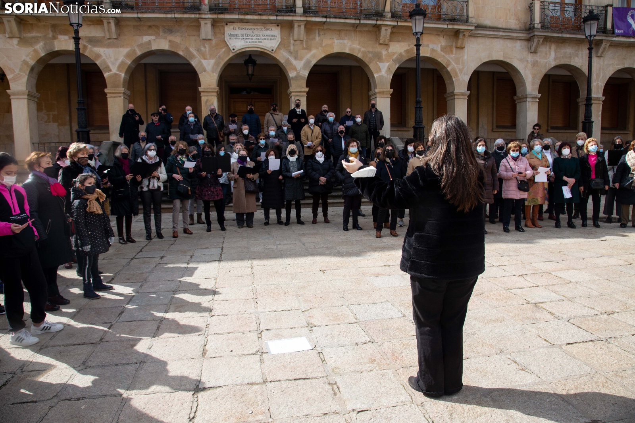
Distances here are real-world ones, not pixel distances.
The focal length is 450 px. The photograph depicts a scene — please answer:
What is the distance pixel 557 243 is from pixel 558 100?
1567cm

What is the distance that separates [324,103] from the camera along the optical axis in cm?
1892

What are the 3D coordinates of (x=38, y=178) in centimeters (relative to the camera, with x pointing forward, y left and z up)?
(503, 311, 37)

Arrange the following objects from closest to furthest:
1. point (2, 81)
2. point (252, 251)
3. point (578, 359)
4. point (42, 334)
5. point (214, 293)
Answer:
point (578, 359), point (42, 334), point (214, 293), point (252, 251), point (2, 81)

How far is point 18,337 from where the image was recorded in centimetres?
413

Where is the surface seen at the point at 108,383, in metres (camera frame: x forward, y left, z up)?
(3.36, 1.56, -1.28)

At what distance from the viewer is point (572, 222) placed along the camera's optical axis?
33.4 feet

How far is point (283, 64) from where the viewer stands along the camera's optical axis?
611 inches

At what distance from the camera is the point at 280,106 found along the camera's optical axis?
59.8 feet

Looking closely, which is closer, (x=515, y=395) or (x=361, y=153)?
(x=515, y=395)

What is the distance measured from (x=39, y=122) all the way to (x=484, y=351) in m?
18.7

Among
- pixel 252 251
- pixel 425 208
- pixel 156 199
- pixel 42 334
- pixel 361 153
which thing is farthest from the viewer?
pixel 361 153

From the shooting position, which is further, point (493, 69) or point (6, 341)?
point (493, 69)

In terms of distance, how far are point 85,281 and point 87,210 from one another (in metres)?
0.88

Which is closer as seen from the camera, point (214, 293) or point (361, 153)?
point (214, 293)

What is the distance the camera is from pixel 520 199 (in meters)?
9.38

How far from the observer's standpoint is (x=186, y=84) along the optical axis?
1794 centimetres

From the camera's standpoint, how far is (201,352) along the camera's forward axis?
3852mm

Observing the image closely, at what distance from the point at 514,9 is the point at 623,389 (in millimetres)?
17401

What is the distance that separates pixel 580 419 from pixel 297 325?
96.1 inches

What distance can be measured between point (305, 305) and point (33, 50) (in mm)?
14432

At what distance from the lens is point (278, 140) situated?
12.8 m

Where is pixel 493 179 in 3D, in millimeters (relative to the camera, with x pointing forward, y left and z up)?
(9336, -3637, 662)
